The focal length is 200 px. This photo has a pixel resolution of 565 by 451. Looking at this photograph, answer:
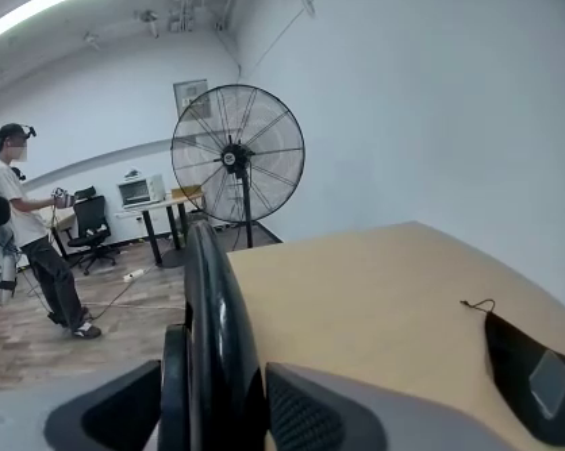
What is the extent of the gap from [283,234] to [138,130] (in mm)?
2480

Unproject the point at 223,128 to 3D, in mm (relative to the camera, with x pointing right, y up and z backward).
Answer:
(-302, 562, -1117)

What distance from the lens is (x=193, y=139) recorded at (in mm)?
1132

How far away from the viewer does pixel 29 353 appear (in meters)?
0.563

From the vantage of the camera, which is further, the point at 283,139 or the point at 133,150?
the point at 133,150

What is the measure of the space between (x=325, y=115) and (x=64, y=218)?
139.90 inches

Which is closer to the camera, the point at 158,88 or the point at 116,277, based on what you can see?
the point at 116,277

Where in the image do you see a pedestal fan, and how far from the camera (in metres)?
(235, 153), 1.130 metres

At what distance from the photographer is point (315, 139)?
1678 mm

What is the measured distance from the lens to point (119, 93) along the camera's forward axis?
210.4 cm

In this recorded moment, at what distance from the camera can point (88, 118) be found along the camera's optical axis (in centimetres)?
195.7

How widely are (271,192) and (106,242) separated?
10.053ft

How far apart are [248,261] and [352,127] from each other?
116.1 cm

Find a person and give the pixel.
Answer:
(31, 239)

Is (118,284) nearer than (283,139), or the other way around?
(283,139)

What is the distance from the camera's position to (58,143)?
5.873ft

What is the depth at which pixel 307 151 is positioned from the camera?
1818mm

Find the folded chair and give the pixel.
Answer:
[207, 326]

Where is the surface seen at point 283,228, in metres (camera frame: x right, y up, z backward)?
(0.010, -0.039, -2.524)

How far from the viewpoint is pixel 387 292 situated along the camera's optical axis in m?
0.469
